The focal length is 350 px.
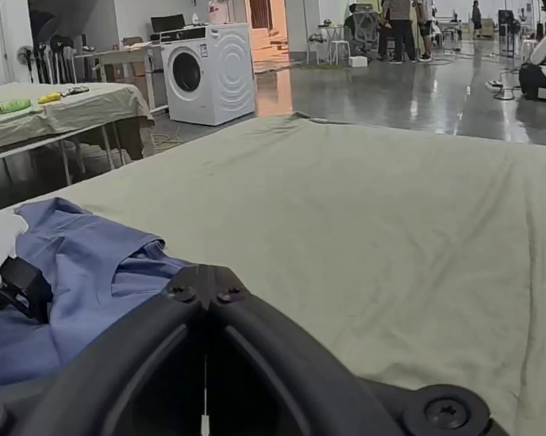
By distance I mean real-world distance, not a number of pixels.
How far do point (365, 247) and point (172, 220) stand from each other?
322 millimetres

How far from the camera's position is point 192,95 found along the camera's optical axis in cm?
274.0

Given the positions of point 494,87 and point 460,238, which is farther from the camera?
point 494,87

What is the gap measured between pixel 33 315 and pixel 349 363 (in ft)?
1.155

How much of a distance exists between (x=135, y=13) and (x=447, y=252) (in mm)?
7533

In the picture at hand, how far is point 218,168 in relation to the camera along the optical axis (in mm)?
803

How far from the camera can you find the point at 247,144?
958 mm

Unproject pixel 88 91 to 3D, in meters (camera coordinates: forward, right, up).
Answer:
(1.461, -0.899, 0.591)

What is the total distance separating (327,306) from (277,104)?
334.8 centimetres

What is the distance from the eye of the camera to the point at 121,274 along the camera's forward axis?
451 millimetres

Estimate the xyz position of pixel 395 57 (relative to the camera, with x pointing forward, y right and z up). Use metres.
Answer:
(5.855, 2.395, 2.813)

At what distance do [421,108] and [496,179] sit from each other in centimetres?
272.5

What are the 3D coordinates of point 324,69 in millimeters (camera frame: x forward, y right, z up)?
(5648, 960, 2489)

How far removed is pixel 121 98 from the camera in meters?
1.469

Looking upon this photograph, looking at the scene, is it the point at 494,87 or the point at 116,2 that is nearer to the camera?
the point at 494,87

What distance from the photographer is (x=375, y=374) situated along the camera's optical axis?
0.323m

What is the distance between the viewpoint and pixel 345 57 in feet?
19.842

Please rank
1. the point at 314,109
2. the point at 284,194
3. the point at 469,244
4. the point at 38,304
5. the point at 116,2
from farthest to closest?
the point at 116,2
the point at 314,109
the point at 284,194
the point at 469,244
the point at 38,304

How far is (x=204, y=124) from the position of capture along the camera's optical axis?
285.1cm

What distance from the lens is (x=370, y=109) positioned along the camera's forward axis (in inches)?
124.25

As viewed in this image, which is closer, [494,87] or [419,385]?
[419,385]

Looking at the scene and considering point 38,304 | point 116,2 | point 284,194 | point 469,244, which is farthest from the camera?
point 116,2

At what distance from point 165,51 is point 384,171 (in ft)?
8.565
